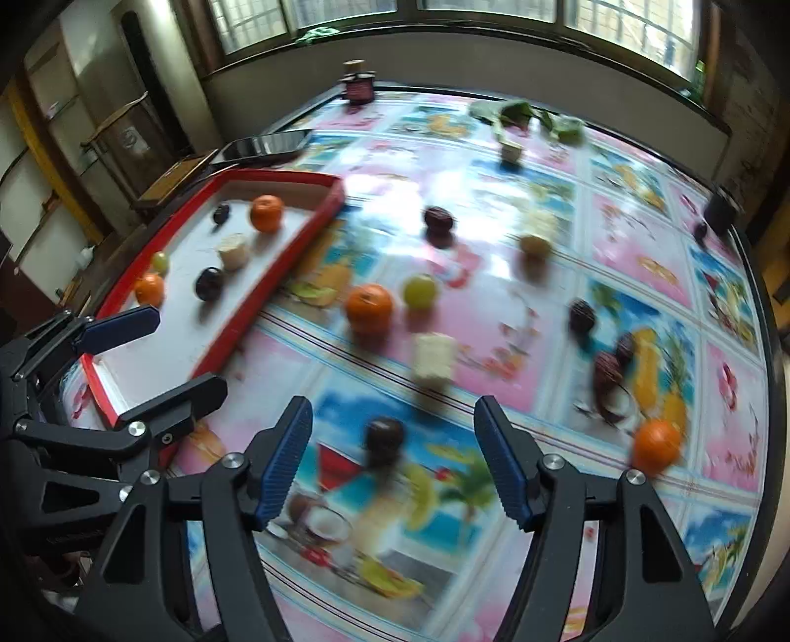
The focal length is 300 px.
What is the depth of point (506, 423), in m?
0.092
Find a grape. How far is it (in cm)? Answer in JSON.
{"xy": [420, 291], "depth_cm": 19.5}
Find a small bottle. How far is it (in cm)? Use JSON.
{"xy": [360, 92], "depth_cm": 42.8}
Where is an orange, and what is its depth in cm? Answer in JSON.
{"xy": [369, 304], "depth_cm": 18.5}
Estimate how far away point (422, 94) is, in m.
0.448
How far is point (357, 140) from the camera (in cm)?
35.9
